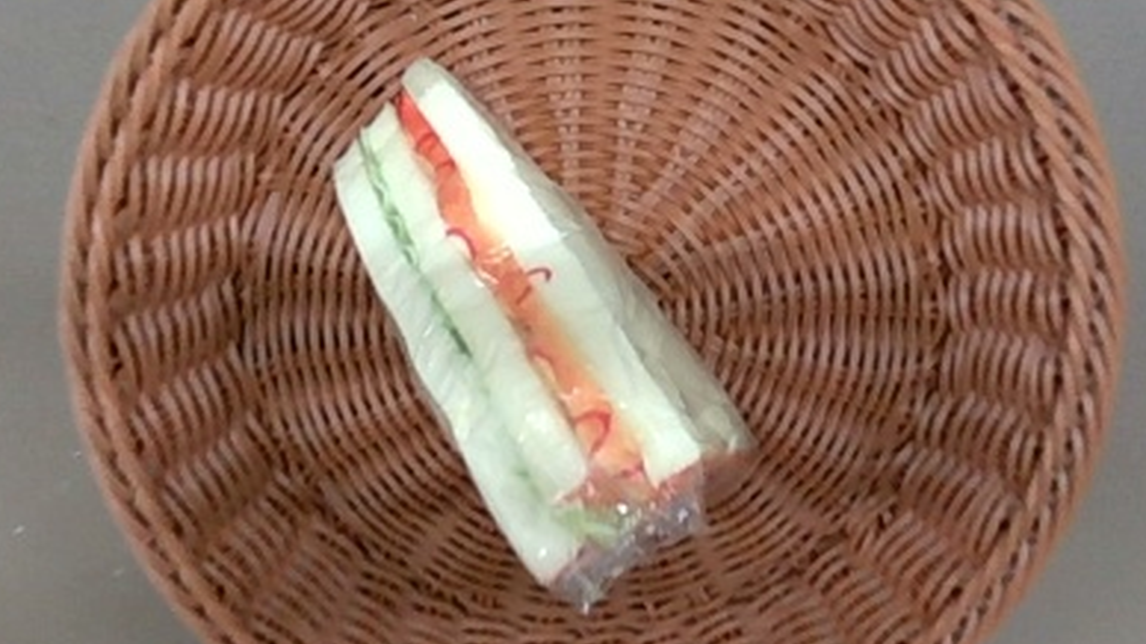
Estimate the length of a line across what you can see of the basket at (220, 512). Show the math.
Real size ≈ 29.0 cm
Edges: (135, 549), (1047, 24)
Size in the image = √((1047 − 135)² + (549 − 24)²) = 1052 px
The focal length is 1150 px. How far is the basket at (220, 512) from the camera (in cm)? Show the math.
Distance from the camera = focal length × real size / size in the image = 1150 × 29.0 / 1052 = 31.7 cm
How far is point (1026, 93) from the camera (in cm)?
29.2
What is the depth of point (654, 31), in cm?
33.6
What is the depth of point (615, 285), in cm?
27.4
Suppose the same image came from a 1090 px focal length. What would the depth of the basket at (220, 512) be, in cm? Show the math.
Distance from the camera = focal length × real size / size in the image = 1090 × 29.0 / 1052 = 30.0 cm
